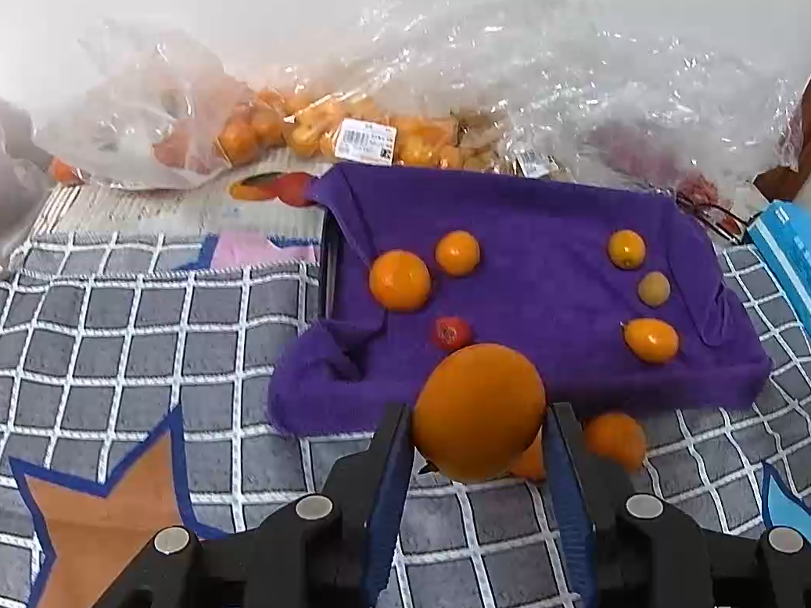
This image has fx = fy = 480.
Horizontally, relative to the oval orange fruit at [478, 413], is the dull yellow fruit at [651, 289] left or right in the picture?
(A) left
(B) right
B
The gripper's maximum opening is 3 inches. Is the oval orange fruit at [478, 413] narrow enough to go between the fingers?
(A) No
(B) Yes
B
If the purple towel at [543, 292] were slid to the oval orange fruit at [478, 413], which way would it move in the image, down or up?
(A) up
(B) down
B
camera fixed. does the purple towel at [543, 292] move left or right to get centred horizontally?
(A) left
(B) right
A
Against the dull yellow fruit at [651, 289], is the oval orange fruit at [478, 413] down or up in the picture?
(A) down
(B) up
A
Would carrying the dull yellow fruit at [651, 289] to the oval orange fruit at [478, 413] move it farther from the camera or closer to the camera?
(A) closer
(B) farther
A
With the oval orange fruit at [478, 413] as the destination, does the purple towel at [543, 292] travel closer to the camera or farther from the camera?
(A) closer
(B) farther
A
